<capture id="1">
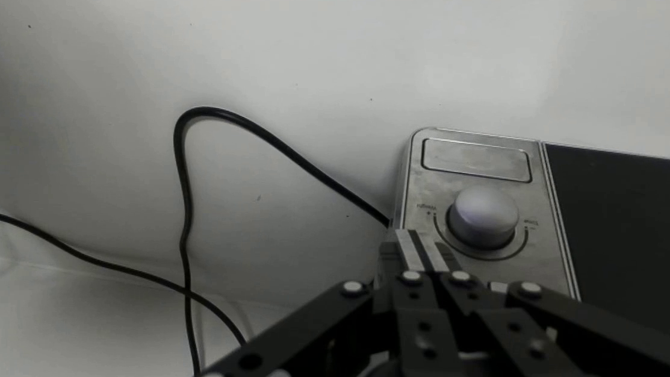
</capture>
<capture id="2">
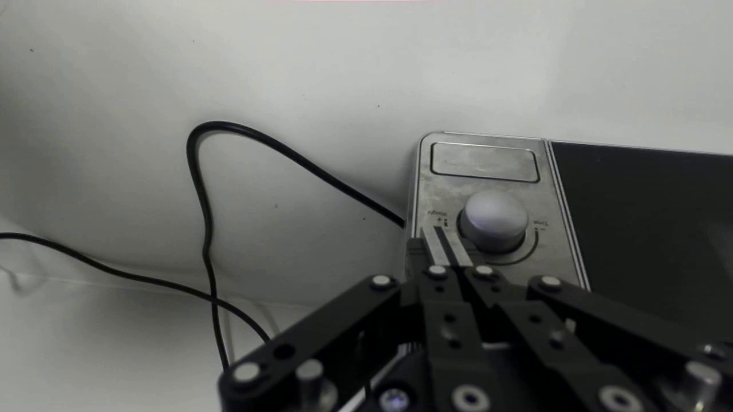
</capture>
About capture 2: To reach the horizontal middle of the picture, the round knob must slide left.
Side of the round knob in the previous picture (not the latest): right.
